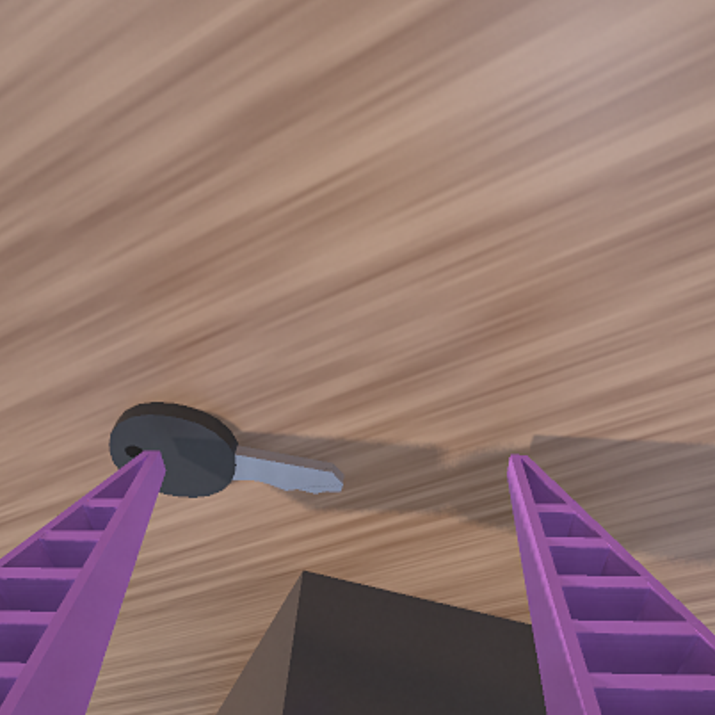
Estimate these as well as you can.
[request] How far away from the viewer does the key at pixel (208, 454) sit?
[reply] It's about 12.1 centimeters away.
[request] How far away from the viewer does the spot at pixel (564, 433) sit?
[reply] It's about 11.6 centimeters away.
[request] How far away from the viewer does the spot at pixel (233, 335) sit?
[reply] It's about 10.5 centimeters away.
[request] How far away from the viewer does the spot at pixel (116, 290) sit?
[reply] It's about 10.1 centimeters away.
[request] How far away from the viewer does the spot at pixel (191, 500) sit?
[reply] It's about 13.8 centimeters away.
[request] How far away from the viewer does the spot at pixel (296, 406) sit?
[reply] It's about 11.6 centimeters away.
